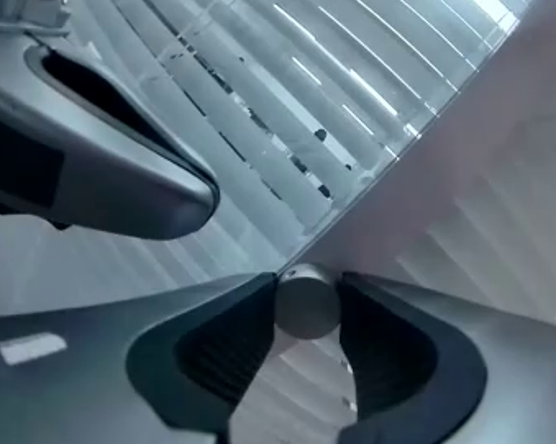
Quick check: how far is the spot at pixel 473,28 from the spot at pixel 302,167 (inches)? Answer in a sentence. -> Taking depth into account, the spot at pixel 473,28 and the spot at pixel 302,167 are 5.6 in apart.
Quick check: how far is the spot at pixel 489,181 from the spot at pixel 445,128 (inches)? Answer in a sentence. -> Taking depth into account, the spot at pixel 489,181 and the spot at pixel 445,128 are 2.0 in apart.
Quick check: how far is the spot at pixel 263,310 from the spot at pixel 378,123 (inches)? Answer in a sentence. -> Taking depth into account, the spot at pixel 263,310 and the spot at pixel 378,123 are 4.4 in apart.
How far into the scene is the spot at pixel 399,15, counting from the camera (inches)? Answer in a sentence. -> Looking through the camera, the spot at pixel 399,15 is about 4.0 in away.
